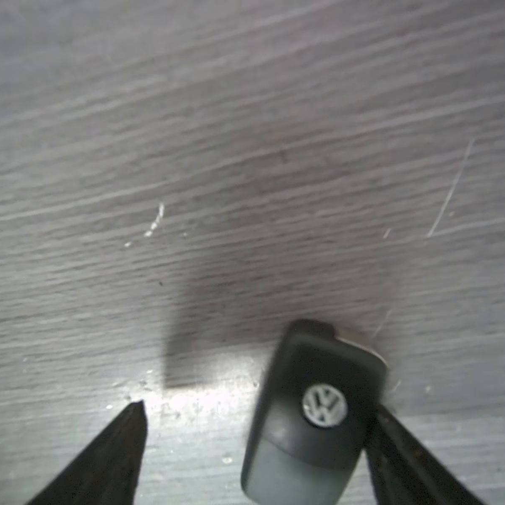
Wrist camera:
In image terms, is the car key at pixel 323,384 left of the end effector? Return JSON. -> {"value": false}
